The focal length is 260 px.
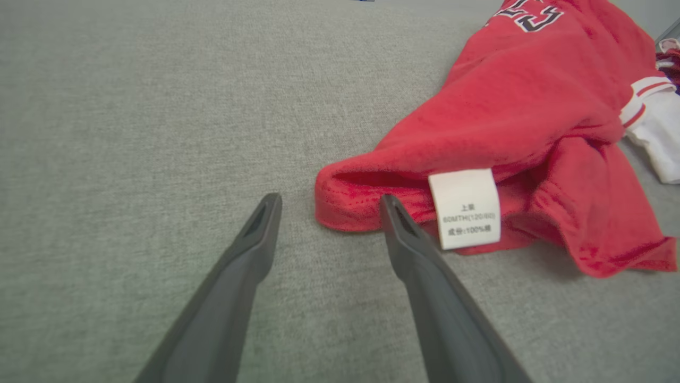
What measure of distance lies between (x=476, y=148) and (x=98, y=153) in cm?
17.1

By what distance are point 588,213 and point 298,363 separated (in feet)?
0.43

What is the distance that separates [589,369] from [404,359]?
0.09 m

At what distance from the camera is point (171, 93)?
14.8cm

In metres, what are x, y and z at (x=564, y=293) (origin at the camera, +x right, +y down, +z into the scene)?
(0.107, 0.053, 0.119)

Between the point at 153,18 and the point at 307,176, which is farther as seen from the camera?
the point at 153,18

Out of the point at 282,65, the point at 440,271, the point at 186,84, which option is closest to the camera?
the point at 440,271

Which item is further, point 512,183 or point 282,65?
point 282,65

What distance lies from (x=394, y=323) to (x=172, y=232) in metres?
0.10

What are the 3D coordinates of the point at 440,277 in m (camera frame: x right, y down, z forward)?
(0.027, 0.025, 0.068)

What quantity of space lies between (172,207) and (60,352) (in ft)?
0.19

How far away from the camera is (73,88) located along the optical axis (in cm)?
14.1

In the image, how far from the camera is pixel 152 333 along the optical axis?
8.7 cm

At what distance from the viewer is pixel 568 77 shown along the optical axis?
0.14 meters

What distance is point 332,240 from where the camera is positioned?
113 mm

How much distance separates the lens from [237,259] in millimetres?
71

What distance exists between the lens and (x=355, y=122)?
0.15 metres

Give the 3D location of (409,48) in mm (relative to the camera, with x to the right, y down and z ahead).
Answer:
(60, -114, 220)

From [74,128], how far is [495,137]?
201 millimetres

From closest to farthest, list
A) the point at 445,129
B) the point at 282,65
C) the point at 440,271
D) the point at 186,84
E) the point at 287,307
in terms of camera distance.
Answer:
the point at 440,271
the point at 287,307
the point at 445,129
the point at 186,84
the point at 282,65

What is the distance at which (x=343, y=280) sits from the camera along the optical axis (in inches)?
4.16

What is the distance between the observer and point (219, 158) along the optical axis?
4.98 inches

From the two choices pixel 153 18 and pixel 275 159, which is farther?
pixel 153 18
